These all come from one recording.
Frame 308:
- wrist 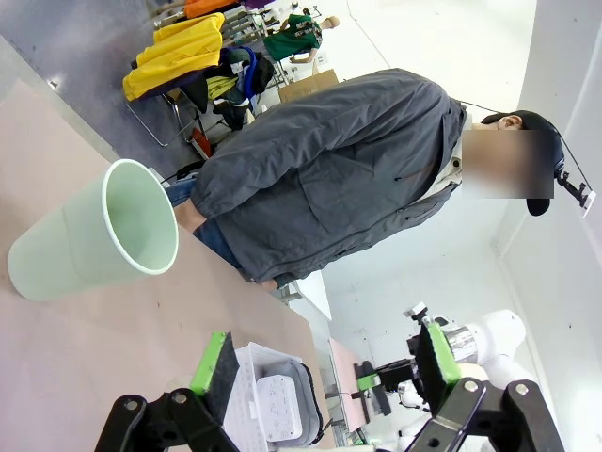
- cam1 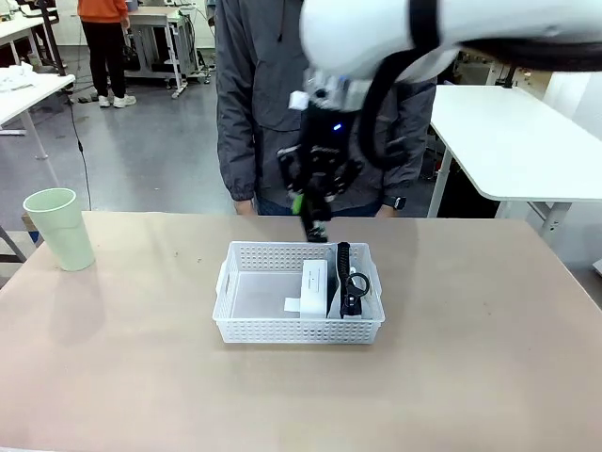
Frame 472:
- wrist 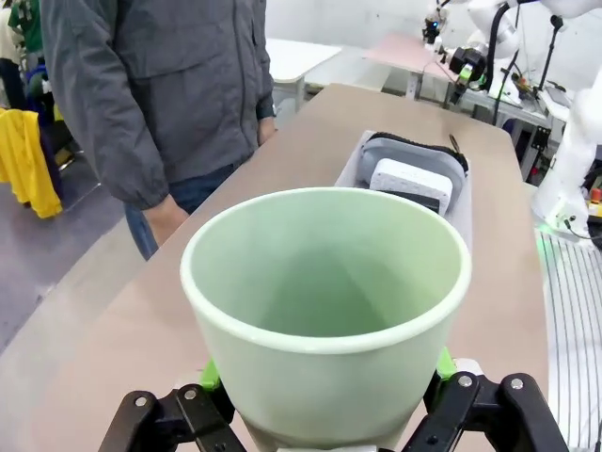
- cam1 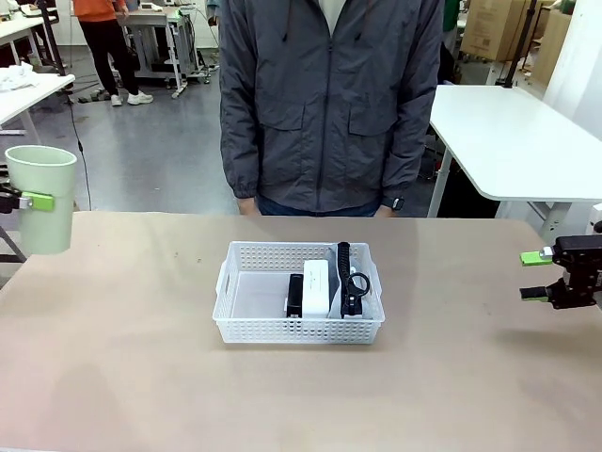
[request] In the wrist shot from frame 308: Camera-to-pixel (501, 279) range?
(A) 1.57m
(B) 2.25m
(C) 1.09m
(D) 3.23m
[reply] (D)
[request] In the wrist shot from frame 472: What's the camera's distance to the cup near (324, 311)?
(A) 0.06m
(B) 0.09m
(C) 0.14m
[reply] (C)
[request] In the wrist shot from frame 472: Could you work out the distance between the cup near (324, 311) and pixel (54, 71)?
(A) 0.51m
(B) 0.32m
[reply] (A)
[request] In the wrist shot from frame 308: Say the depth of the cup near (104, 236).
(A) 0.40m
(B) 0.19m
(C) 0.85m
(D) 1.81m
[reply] (B)
